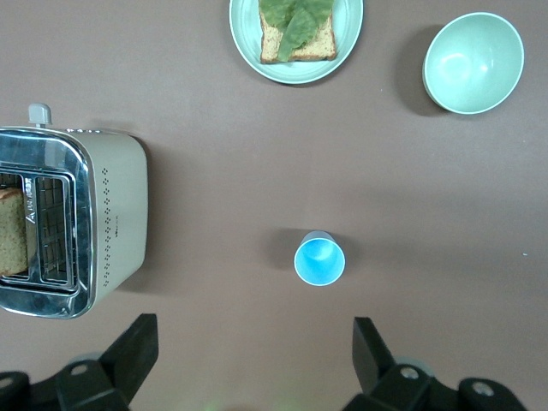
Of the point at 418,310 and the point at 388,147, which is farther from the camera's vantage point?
the point at 418,310

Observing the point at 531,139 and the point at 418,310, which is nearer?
the point at 531,139

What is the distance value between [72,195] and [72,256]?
0.267 ft

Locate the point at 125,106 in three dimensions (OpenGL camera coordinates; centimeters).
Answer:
(-25.4, 17.2, -55.4)

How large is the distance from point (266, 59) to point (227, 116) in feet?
0.357

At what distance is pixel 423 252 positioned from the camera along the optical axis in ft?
1.897

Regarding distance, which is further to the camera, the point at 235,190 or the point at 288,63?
the point at 235,190

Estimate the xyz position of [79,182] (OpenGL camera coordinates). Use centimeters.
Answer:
(-24.1, 3.2, -40.2)

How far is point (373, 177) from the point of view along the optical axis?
556 millimetres

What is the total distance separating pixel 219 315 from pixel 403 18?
0.591m

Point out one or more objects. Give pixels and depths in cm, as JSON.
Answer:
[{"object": "green bowl", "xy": [474, 61], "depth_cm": 49.9}, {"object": "brighter blue cup", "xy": [318, 259], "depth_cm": 57.2}, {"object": "toaster", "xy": [116, 215], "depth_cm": 46.6}]

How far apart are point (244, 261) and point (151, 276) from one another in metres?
0.177

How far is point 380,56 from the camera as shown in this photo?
0.517 meters

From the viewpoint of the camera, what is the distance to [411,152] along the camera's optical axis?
0.545 m

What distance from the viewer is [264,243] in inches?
23.27

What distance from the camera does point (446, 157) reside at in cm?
54.3

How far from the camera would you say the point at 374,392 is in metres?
0.091

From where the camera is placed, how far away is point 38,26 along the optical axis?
535 millimetres
